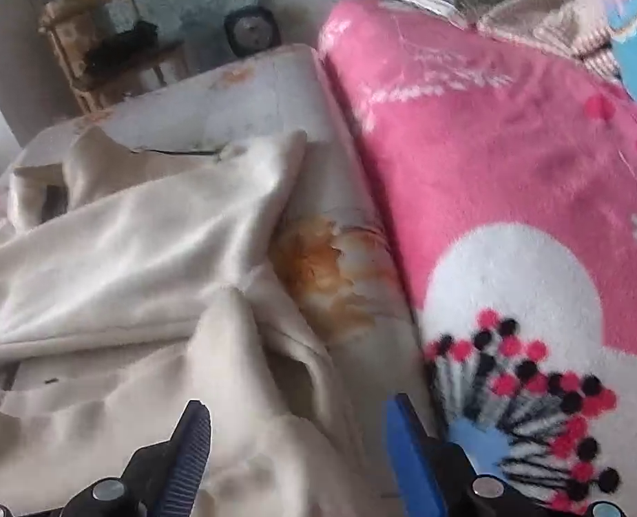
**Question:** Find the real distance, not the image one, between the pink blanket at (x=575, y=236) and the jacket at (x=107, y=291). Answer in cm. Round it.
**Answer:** 29 cm

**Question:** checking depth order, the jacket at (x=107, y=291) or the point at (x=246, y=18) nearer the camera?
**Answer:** The jacket at (x=107, y=291)

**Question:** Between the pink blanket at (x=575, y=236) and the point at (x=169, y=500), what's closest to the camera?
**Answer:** The point at (x=169, y=500)

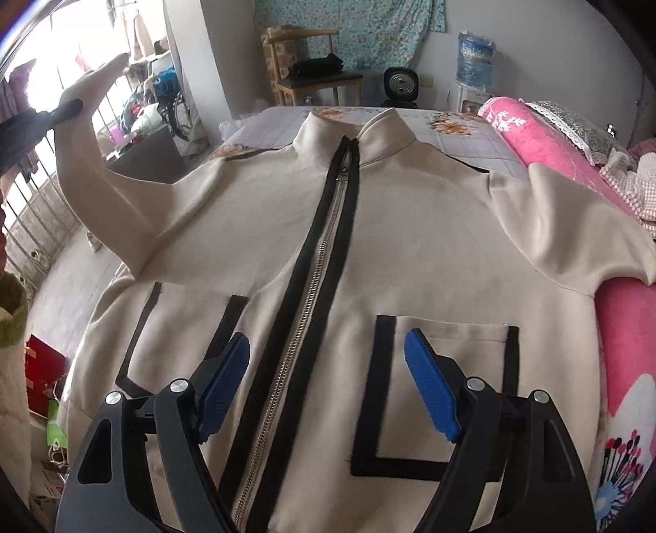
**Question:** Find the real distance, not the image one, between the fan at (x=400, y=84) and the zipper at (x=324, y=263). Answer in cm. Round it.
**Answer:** 170 cm

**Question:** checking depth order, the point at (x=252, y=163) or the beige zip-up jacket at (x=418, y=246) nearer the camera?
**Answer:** The beige zip-up jacket at (x=418, y=246)

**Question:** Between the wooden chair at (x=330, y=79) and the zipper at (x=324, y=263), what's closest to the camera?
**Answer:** The zipper

